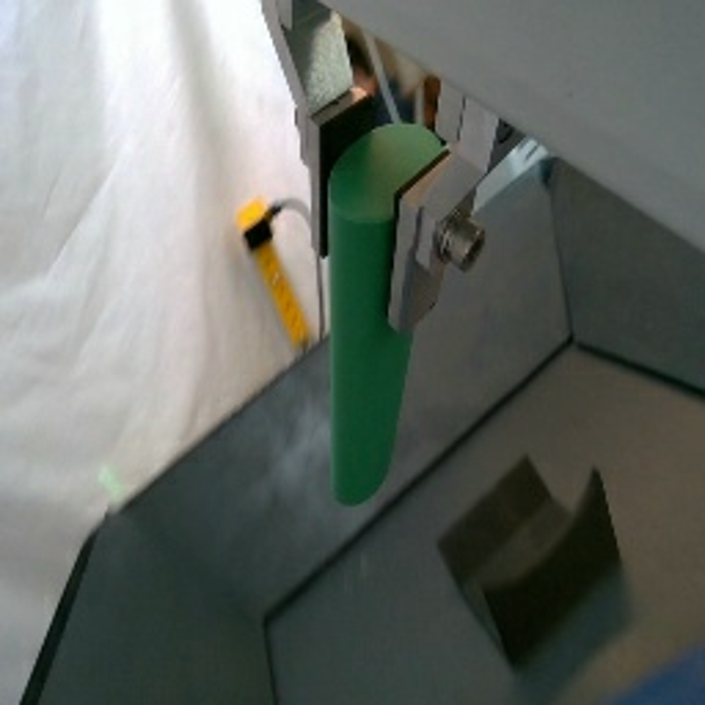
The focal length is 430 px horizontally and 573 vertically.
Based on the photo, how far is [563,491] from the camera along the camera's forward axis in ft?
1.463

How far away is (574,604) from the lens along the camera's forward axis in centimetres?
36.3

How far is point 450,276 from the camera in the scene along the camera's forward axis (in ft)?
2.134

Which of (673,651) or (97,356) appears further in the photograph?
(97,356)

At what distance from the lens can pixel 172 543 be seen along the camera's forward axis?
1.884 ft

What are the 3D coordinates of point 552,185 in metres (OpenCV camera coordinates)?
(0.330, -0.202, 0.680)

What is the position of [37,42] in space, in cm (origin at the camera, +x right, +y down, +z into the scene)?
(-40.1, -30.7, 55.9)

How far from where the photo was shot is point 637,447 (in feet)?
1.429

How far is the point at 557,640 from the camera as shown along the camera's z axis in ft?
1.157

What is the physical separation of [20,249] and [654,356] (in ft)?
2.664

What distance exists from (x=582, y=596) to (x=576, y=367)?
0.861 ft

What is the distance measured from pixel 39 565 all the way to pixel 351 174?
2.536 feet

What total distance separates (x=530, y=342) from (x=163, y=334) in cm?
53.2

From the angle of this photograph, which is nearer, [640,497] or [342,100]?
[342,100]

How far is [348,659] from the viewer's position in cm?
44.1

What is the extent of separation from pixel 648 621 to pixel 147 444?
0.624 meters

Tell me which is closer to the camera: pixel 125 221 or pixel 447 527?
pixel 447 527

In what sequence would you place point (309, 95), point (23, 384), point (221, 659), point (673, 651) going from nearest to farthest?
point (309, 95) → point (673, 651) → point (221, 659) → point (23, 384)

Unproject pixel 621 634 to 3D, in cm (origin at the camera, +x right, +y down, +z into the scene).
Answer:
(21.5, 16.3, 33.2)

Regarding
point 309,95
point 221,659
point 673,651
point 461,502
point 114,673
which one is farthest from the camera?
point 461,502

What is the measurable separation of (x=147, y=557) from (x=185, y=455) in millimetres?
117

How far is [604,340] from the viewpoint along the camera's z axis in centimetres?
54.9

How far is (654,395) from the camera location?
1.534 ft
